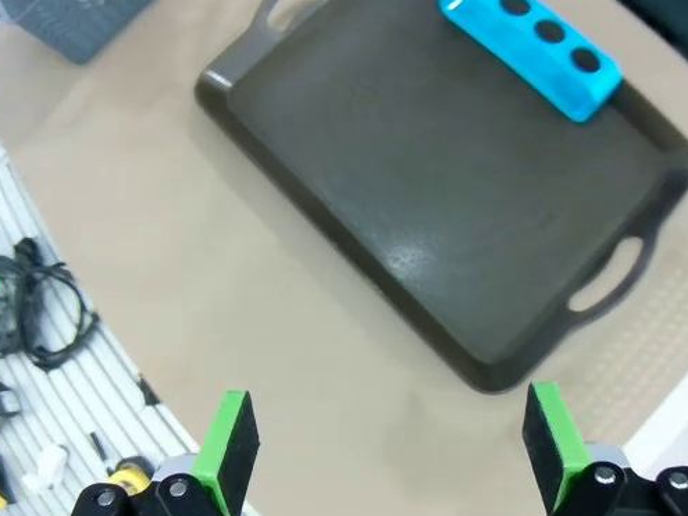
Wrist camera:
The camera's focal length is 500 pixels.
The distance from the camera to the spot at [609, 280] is 0.37 metres.
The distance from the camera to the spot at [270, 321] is 0.43 metres.
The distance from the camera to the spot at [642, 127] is 0.38 metres.
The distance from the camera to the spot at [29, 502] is 0.60 metres.
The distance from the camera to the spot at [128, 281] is 0.46 metres.
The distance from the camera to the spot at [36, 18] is 0.41 metres.
